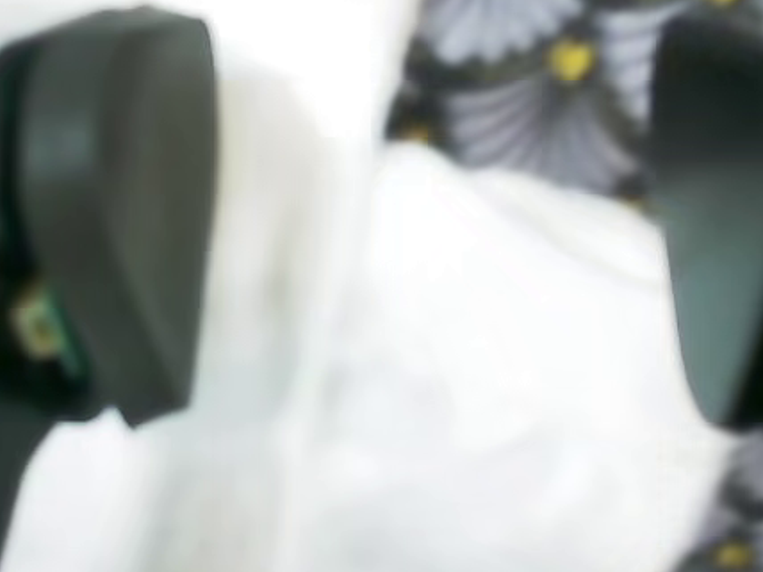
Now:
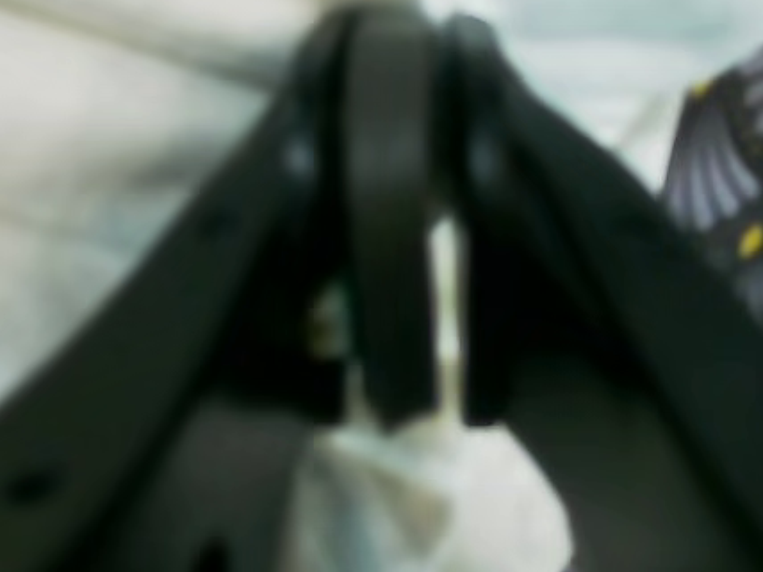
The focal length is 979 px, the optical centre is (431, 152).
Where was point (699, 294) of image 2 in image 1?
on the gripper
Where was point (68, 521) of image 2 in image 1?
on the gripper
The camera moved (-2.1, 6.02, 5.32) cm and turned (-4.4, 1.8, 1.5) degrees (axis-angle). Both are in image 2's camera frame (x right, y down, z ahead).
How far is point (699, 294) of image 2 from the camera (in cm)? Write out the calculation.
Same point in image 1: it moves with the camera, so can't triangulate
Estimated depth ≈ 7.5 cm
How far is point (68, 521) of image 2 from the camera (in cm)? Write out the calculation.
Same point in image 1: it moves with the camera, so can't triangulate
Estimated depth ≈ 5.6 cm
